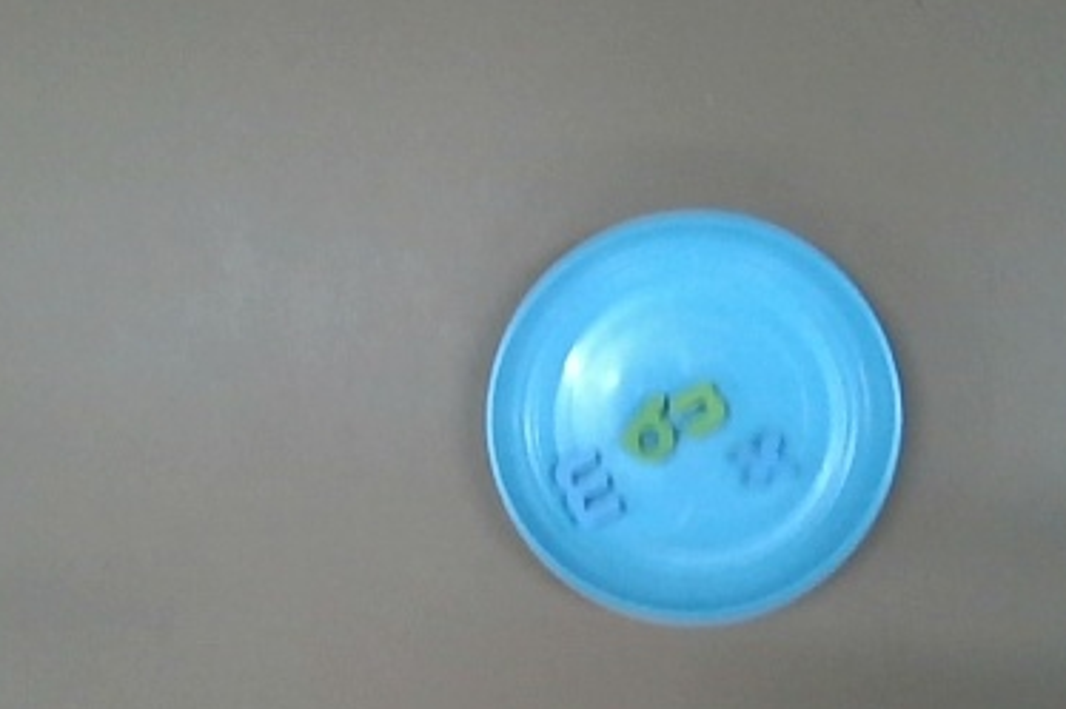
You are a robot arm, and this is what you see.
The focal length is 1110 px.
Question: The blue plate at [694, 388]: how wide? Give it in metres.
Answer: Just about 0.199 m.

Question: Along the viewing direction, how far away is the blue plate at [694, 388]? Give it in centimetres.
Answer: It's roughly 55.6 cm from the lens.

